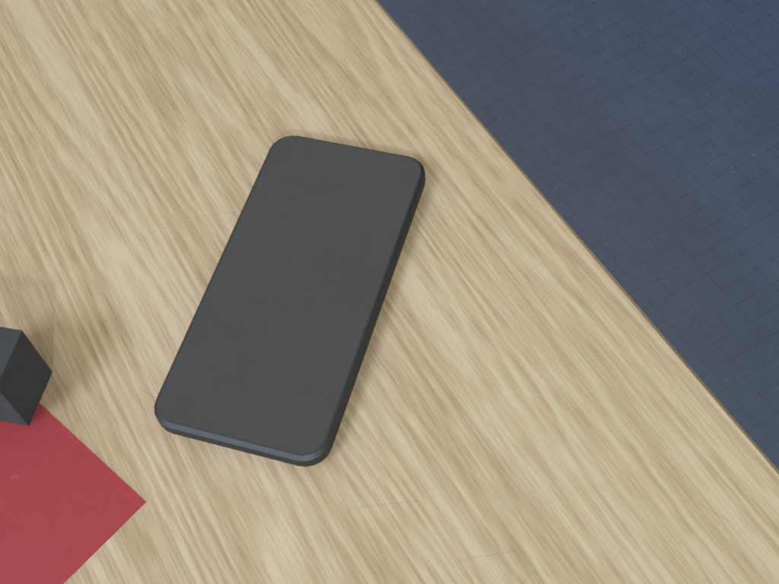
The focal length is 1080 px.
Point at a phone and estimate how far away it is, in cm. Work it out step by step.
Position in the image: (293, 302)
Opposite edges: (216, 268), (375, 324)
Apparent size = sqrt((375 - 216)^2 + (324 - 268)^2) = 169 px
Real size: about 7.0 cm
Depth = focal length * real size / apparent size = 1080 * 7.0 / 169 = 44.7 cm
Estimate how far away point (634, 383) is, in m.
0.401
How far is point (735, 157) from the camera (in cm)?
144.3
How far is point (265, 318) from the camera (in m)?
0.419
